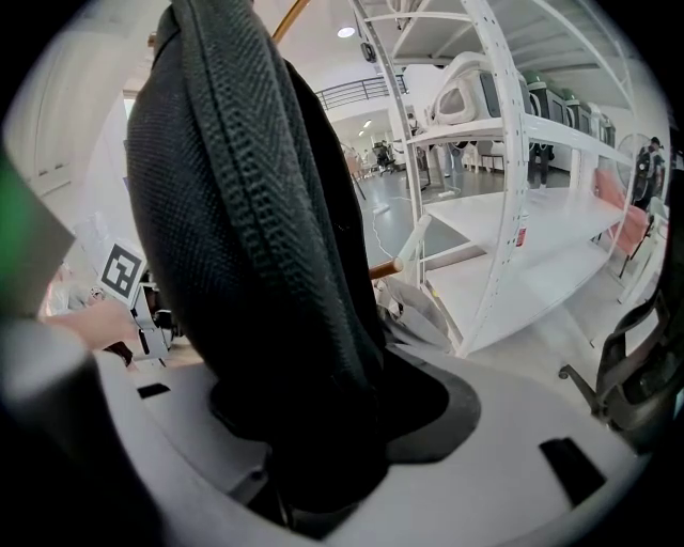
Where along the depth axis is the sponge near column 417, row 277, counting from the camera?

I don't see any sponge in this image.

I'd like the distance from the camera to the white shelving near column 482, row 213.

It's 582 mm away.

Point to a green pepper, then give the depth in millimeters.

This photo doesn't show any green pepper.

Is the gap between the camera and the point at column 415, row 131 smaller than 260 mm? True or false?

False.

